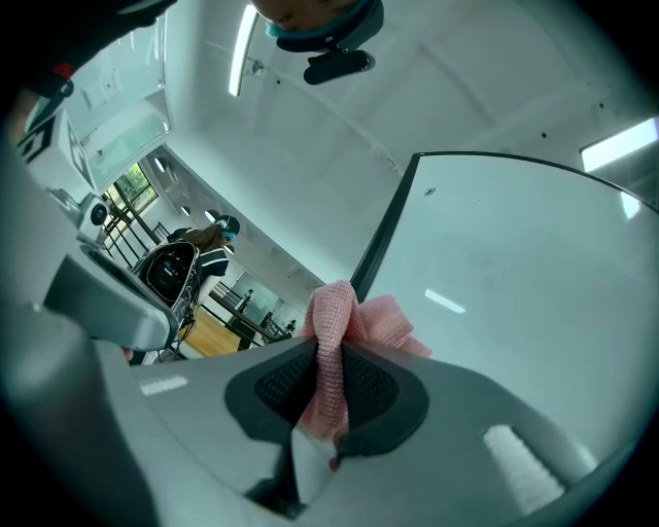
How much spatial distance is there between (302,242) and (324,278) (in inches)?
28.73

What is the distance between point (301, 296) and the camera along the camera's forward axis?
7548 mm

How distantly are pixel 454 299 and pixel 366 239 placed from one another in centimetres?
327.9

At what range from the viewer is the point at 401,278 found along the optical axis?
13.6 cm

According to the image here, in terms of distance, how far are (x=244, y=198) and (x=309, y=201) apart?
1.179 m

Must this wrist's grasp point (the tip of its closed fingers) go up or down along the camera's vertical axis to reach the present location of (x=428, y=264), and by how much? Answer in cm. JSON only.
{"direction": "up", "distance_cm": 5.0}

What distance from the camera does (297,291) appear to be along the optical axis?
24.342ft

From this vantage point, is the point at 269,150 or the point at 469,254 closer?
the point at 469,254

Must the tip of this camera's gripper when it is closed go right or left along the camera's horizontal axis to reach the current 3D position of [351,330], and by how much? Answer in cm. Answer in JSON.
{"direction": "right", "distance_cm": 2.2}

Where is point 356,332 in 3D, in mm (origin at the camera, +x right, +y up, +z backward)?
(19, -51, -103)

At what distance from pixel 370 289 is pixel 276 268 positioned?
7.123 metres

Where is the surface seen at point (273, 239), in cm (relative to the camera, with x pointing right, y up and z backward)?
(-90.0, 33.5, -234.7)

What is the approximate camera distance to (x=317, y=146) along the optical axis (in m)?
2.313

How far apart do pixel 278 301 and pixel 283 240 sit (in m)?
6.271

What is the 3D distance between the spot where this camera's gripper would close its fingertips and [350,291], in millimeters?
37

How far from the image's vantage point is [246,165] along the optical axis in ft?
7.935

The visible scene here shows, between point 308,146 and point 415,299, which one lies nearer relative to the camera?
point 415,299

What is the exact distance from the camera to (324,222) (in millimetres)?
2939

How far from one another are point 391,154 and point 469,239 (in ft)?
7.971

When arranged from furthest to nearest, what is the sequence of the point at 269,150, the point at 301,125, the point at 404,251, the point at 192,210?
the point at 192,210, the point at 269,150, the point at 301,125, the point at 404,251

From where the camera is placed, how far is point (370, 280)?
147 mm

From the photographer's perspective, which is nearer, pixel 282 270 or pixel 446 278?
pixel 446 278

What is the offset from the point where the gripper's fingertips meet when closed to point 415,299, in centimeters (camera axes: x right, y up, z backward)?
(7.8, 2.1, -1.2)

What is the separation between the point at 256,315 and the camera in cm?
719.2

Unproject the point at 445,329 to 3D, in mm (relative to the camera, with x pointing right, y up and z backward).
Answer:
(84, -51, -93)

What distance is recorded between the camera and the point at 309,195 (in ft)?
9.451

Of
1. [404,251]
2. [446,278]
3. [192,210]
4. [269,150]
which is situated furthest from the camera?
[192,210]
